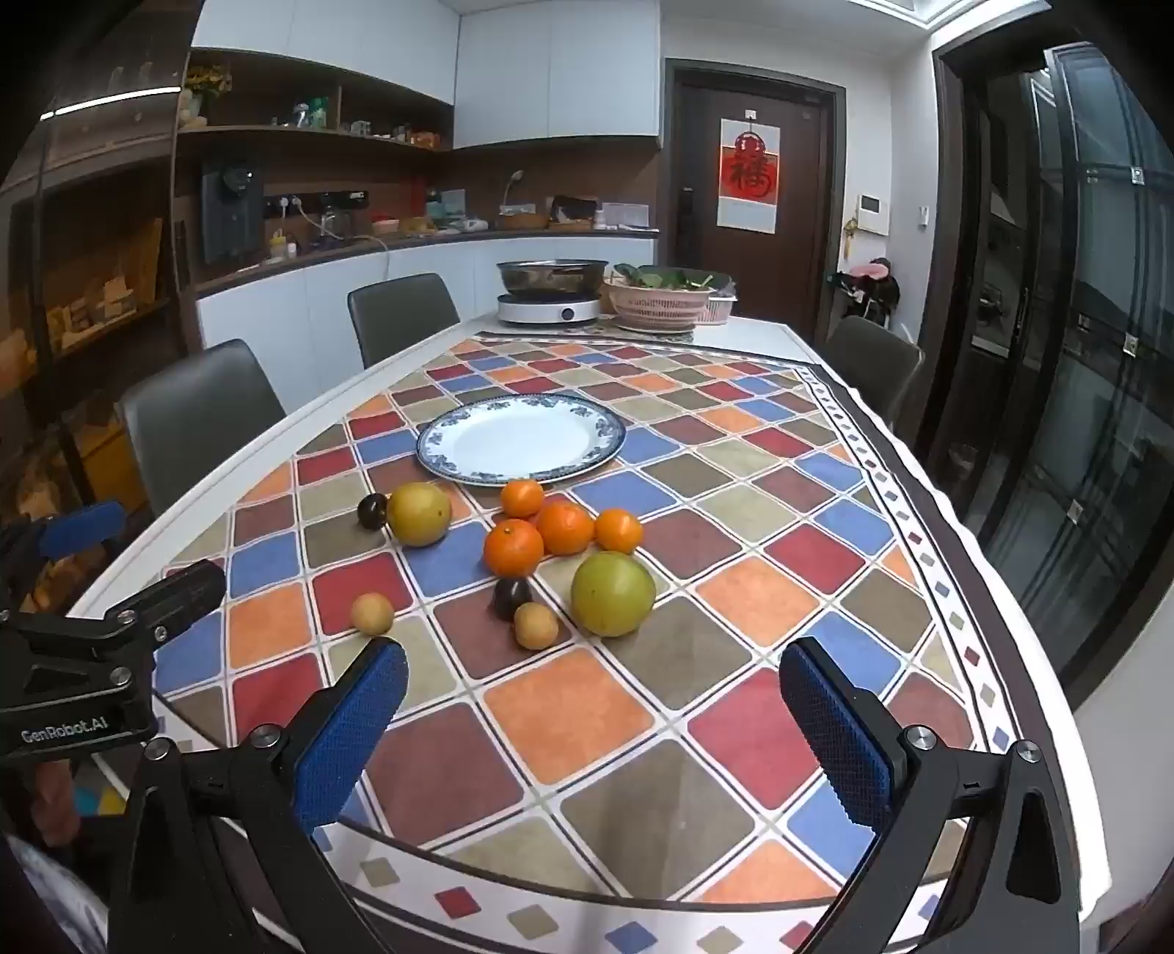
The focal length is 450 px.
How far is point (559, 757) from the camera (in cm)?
19.4
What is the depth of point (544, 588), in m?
0.293
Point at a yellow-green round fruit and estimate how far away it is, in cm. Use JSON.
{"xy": [613, 591], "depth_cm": 23.9}
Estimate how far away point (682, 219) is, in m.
2.080
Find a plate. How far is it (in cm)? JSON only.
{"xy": [548, 439], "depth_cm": 47.0}
